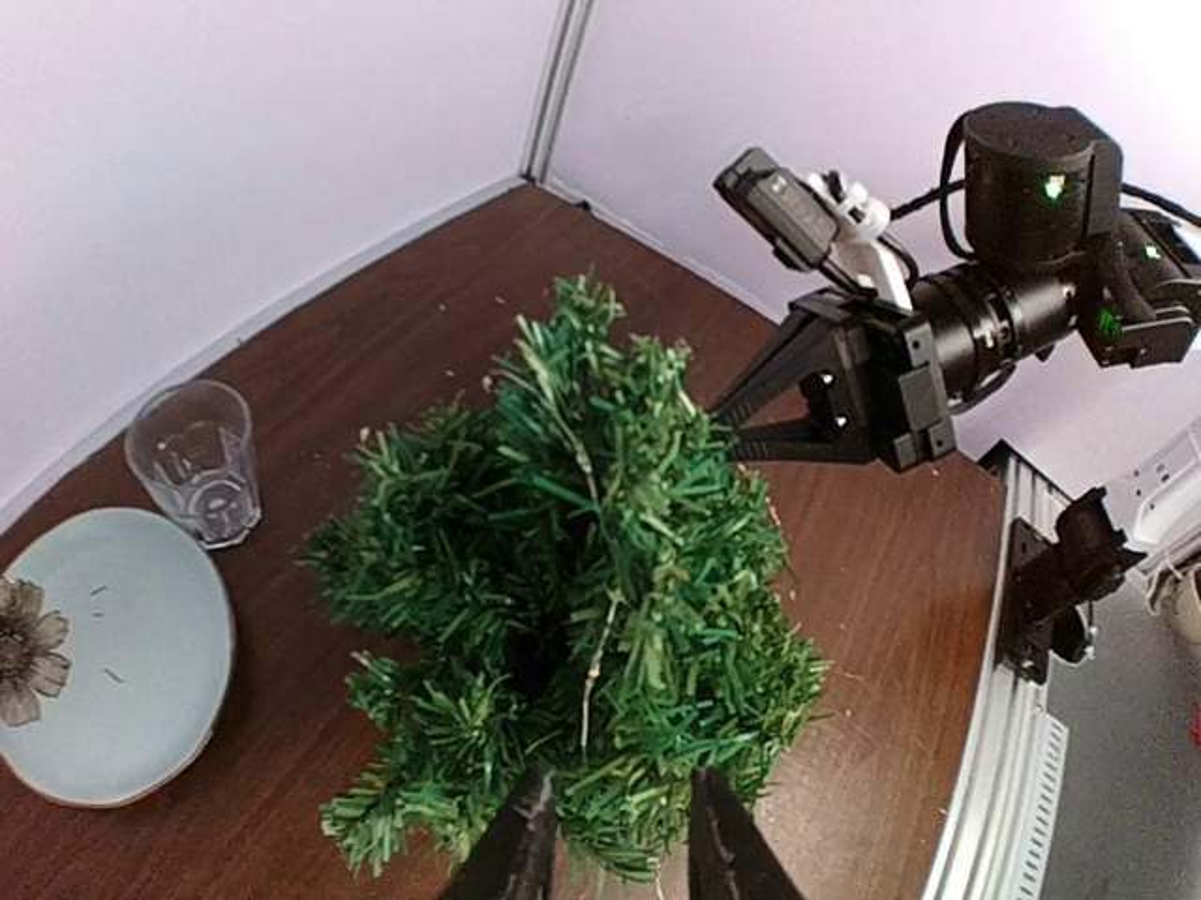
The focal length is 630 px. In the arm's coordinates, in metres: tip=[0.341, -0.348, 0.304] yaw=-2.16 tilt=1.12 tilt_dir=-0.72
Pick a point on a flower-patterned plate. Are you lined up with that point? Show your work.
Flower-patterned plate: at (115, 604)
Where the gripper would land if lowered straight down: (495, 867)
Gap right in the image ≈ -0.271 m
Gap up in the image ≈ 0.111 m
Image right, in the arm's axes = (cos(yaw), sin(yaw)) = (cos(-2.16), sin(-2.16)) = (-0.556, -0.831)
Image up, in the arm's axes = (-sin(yaw), cos(yaw)) = (0.831, -0.556)
Move = gap right × image right + gap up × image up = -0.271 × (-0.556, -0.831) + 0.111 × (0.831, -0.556) = (0.243, 0.163) m
Goal = tip + move = (0.341, -0.348) + (0.243, 0.163) = (0.584, -0.185) m
Distance to move = √(0.243² + 0.163²) = 0.293 m
Lined up (within 0.02 m)? 0.293 ≥ 0.02, so no
